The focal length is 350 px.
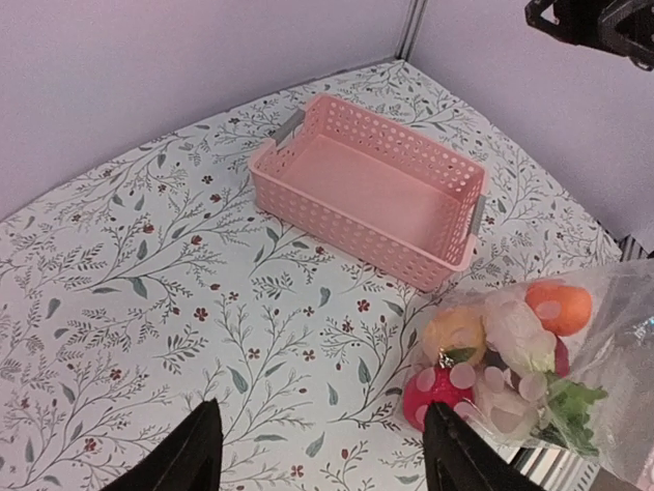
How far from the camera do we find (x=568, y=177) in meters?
0.677

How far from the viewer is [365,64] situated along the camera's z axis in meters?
0.790

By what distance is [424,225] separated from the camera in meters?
0.513

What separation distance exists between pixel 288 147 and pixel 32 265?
42.0 centimetres

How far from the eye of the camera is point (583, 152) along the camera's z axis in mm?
621

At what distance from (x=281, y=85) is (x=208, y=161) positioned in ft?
0.848

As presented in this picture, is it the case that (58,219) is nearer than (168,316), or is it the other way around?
(168,316)

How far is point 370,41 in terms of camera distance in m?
0.743

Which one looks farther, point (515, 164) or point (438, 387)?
point (515, 164)

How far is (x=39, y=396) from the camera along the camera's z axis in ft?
0.982

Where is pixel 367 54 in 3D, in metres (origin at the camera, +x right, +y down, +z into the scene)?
(0.100, -0.466, 0.774)

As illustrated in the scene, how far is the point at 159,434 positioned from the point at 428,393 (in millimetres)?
284

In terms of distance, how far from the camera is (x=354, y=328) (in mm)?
417

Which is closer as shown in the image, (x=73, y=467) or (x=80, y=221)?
(x=73, y=467)

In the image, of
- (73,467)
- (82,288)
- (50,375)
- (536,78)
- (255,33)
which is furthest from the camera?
(536,78)

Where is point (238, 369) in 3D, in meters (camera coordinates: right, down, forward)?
(-0.098, 0.138, 0.370)

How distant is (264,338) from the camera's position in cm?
39.4

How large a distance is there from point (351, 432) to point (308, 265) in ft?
0.698

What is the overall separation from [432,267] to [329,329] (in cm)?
14.2

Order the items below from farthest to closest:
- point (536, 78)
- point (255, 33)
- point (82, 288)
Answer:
point (536, 78)
point (255, 33)
point (82, 288)

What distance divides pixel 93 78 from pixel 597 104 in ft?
2.982

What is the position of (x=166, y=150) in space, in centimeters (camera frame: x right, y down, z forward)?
(-26.4, -15.6, 52.6)

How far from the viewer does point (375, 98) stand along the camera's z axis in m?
0.684
